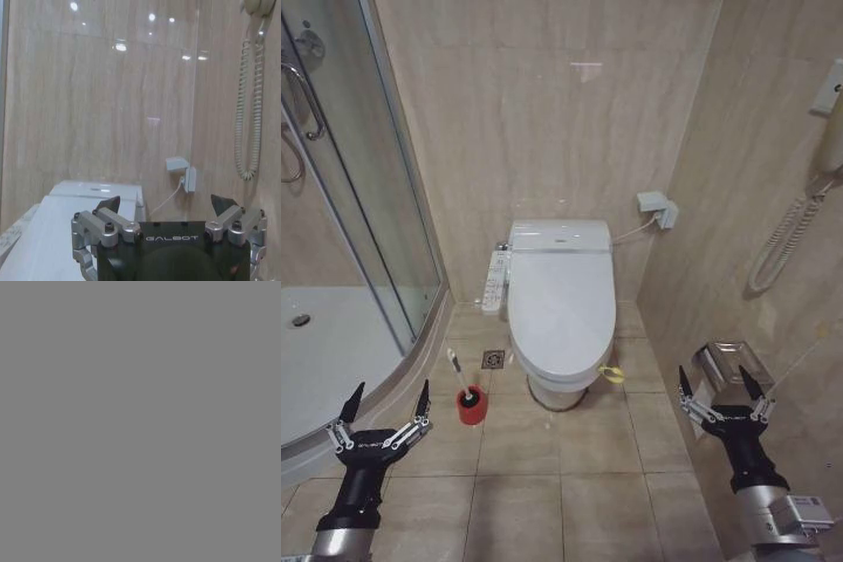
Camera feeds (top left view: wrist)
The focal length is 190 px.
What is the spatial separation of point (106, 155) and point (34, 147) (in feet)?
1.222

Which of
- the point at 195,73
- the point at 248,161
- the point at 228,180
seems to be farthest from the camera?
the point at 195,73

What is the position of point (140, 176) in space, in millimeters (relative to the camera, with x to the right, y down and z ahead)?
(5, 145, 1026)

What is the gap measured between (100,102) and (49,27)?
1.338 ft

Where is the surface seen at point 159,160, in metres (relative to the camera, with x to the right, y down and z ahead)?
(0.103, 0.080, 1.024)

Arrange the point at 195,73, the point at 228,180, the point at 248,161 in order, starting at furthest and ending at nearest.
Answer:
the point at 195,73, the point at 228,180, the point at 248,161

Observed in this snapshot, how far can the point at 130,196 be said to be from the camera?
2.538 feet

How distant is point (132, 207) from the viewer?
717 mm

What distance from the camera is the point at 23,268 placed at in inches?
20.56

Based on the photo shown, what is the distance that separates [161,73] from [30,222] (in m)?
0.768

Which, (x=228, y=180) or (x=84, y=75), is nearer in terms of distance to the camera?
(x=228, y=180)

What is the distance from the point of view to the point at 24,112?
1056mm

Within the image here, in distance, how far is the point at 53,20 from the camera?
1.069 meters

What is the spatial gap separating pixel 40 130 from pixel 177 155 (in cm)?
72.6

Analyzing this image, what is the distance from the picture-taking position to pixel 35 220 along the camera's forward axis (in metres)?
0.663

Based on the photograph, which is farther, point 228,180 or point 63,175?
point 63,175

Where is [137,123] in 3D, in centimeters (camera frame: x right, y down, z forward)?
(-1.3, -6.9, 102.9)

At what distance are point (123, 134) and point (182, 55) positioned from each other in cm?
45.6

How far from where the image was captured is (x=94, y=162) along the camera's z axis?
1.037 meters

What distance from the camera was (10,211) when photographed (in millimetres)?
1041

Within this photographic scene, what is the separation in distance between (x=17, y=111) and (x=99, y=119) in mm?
423

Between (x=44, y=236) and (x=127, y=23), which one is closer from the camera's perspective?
(x=44, y=236)

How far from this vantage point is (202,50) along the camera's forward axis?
0.925m
